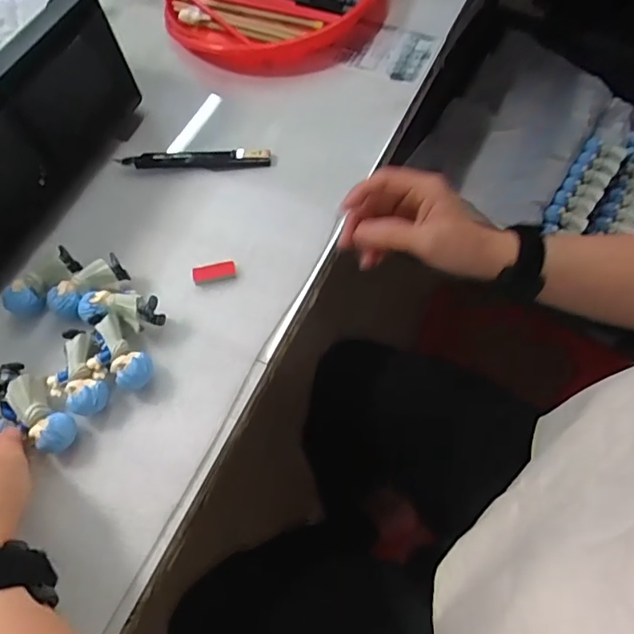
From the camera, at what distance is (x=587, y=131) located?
76.1 cm

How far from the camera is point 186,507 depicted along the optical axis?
1.148ft

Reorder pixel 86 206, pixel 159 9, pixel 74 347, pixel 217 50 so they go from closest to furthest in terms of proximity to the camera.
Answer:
pixel 74 347
pixel 86 206
pixel 217 50
pixel 159 9

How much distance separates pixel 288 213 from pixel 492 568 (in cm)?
30.8

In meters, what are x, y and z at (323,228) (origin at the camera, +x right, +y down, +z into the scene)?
(0.005, -0.075, 0.445)

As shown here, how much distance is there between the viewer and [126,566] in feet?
1.11

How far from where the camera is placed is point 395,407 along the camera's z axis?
2.239 ft

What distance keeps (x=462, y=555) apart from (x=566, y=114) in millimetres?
661

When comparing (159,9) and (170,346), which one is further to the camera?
(159,9)

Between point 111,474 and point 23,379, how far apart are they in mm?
90

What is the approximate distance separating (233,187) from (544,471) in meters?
0.33

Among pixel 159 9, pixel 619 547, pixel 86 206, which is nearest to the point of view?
pixel 619 547

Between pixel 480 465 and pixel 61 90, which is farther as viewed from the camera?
pixel 480 465

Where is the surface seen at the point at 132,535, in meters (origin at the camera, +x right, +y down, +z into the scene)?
(-0.121, 0.143, 0.346)

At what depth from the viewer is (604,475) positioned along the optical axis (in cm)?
27.4

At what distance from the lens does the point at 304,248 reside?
1.432ft

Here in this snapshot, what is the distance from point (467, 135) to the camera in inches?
29.84

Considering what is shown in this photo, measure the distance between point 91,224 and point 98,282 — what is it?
0.07 metres

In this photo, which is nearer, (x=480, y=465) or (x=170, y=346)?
(x=170, y=346)

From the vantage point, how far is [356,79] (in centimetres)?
52.6

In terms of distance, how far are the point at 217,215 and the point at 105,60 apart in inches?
6.83

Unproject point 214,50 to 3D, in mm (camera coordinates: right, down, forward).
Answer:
(-102, -266, 526)

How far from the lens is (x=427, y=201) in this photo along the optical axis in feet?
1.28
